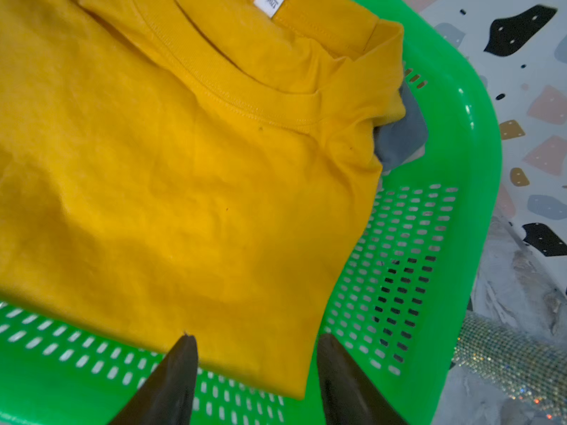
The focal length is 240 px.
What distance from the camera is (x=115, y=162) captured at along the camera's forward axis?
12.6 centimetres

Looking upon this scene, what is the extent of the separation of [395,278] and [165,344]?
16.0cm

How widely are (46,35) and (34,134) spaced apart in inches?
1.98

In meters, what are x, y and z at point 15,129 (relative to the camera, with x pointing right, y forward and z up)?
(-0.140, 0.110, 0.040)

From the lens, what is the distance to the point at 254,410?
13.6 centimetres

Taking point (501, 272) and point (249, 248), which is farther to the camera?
point (501, 272)

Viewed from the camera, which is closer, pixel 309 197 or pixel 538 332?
pixel 309 197

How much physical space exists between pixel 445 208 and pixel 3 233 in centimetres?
26.5

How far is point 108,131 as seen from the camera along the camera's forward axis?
125 millimetres

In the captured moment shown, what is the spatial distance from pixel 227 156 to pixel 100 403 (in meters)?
0.129

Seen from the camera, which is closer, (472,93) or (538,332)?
(472,93)

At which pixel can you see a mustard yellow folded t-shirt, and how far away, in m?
(144, 165), 0.132 m

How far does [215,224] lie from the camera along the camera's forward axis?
144 millimetres

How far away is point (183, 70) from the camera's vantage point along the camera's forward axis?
0.458 feet

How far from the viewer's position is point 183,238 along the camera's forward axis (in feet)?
0.453

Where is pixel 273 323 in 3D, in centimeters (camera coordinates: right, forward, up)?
(-0.7, 15.2, -6.6)

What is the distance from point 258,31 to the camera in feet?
0.480

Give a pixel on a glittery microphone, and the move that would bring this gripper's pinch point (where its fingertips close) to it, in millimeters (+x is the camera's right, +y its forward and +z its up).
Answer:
(512, 363), offset (141, 58, -31)

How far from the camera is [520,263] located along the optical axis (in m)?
0.330
